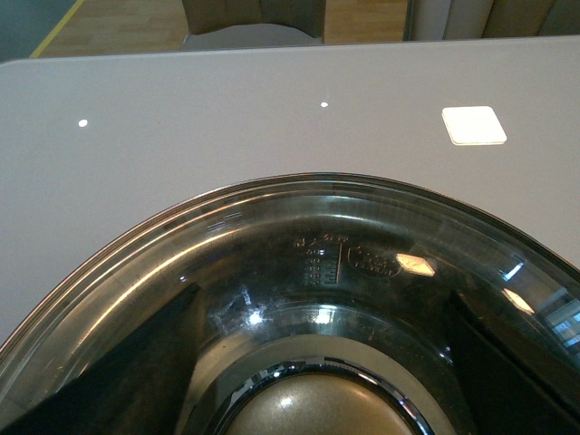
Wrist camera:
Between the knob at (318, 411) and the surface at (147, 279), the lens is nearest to the knob at (318, 411).
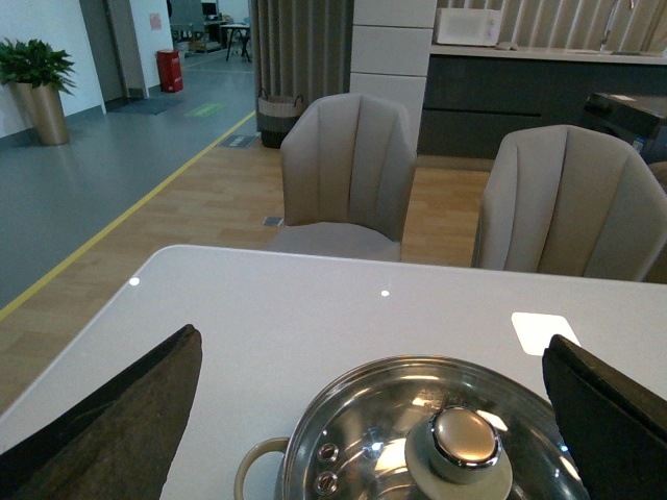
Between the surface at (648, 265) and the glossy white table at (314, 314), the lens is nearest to the glossy white table at (314, 314).
